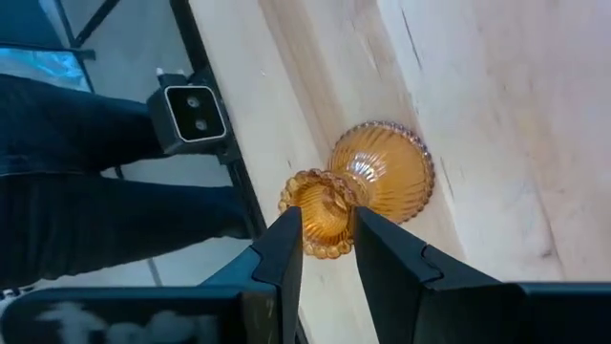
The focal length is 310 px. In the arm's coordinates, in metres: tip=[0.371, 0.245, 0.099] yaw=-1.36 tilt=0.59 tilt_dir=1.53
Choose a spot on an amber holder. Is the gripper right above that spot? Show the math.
Amber holder: pixel (378, 176)
Going straight down, the gripper lands at: (393, 183)
Gap right in the image ≈ -0.007 m
Gap up in the image ≈ 0.004 m
Image right, in the arm's axes = (cos(yaw), sin(yaw)) = (cos(-1.36), sin(-1.36)) = (0.209, -0.978)
Image up, in the arm's axes = (-sin(yaw), cos(yaw)) = (0.978, 0.209)
Move = gap right × image right + gap up × image up = -0.007 × (0.209, -0.978) + 0.004 × (0.978, 0.209) = (0.002, 0.008) m
Target = tip + move = (0.371, 0.245) + (0.002, 0.008) = (0.373, 0.253) m
Length of the move = √(0.002² + 0.008²) = 0.008 m
Lined up (within 0.02 m)? 0.008 < 0.02, so yes
